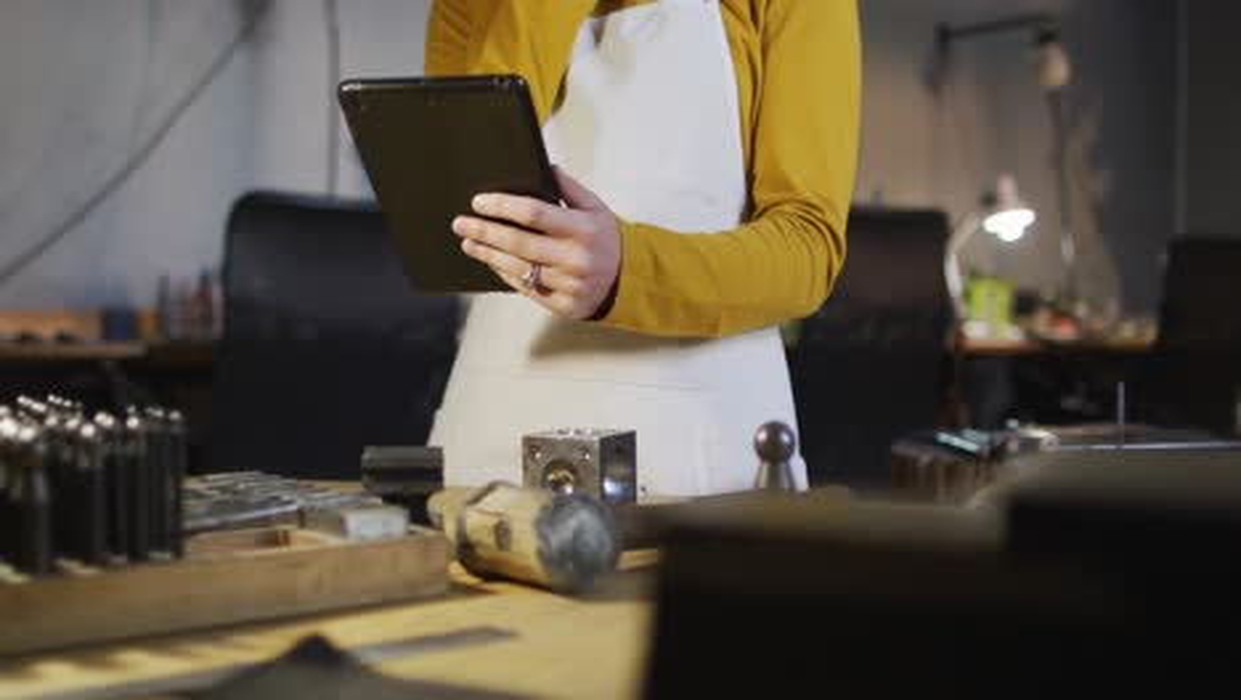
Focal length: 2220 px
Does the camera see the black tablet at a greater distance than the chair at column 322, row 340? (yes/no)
no
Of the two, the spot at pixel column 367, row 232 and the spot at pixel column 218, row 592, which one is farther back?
the spot at pixel column 367, row 232
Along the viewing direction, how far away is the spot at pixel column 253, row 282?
9.3 feet
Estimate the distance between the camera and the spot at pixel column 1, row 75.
11.9 feet
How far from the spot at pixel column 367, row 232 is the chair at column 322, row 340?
0.5 feet
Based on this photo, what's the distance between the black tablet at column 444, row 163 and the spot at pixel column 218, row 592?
1.5 feet
